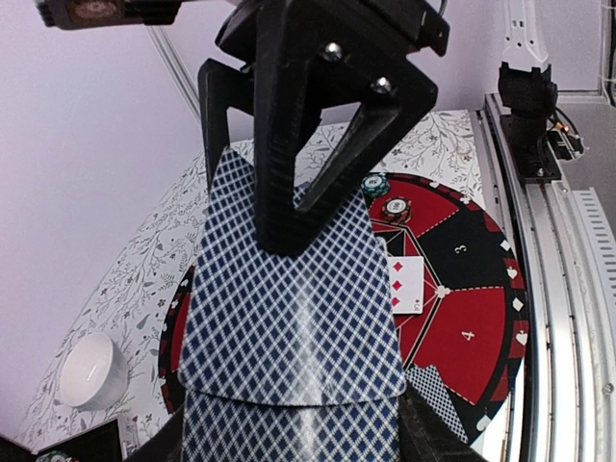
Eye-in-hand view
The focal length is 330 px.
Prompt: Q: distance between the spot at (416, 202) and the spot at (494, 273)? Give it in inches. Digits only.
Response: 6.3

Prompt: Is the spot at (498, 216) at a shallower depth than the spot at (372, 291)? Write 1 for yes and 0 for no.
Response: 0

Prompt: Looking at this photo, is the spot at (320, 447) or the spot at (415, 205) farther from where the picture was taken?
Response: spot at (415, 205)

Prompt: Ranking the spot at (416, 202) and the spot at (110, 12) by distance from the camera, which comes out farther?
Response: spot at (416, 202)

